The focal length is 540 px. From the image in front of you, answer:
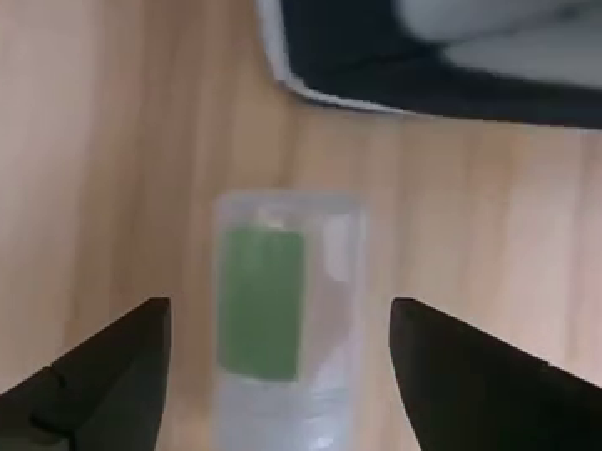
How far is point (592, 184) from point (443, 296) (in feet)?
0.187

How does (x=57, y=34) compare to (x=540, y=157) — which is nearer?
(x=57, y=34)

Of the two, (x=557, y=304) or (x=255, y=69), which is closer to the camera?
(x=255, y=69)

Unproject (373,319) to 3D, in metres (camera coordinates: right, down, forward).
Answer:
(0.019, 0.025, 0.148)

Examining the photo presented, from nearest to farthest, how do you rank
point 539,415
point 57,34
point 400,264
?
point 539,415, point 57,34, point 400,264

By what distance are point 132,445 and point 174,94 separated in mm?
82

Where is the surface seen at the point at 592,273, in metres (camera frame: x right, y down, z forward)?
(0.085, 0.014, 0.170)

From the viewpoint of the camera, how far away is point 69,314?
0.405ft

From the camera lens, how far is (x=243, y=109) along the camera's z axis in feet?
0.437

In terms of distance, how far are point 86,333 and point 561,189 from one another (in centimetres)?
13.6

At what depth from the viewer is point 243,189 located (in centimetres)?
13.5

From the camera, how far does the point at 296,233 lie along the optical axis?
0.118m

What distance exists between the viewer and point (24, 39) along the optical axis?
0.380ft

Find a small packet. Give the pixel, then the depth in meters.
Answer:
(283, 334), 0.118 meters

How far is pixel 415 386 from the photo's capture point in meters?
0.099

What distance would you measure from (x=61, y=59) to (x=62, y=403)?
8.7 cm

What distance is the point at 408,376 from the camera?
101mm

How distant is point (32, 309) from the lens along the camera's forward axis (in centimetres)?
12.1
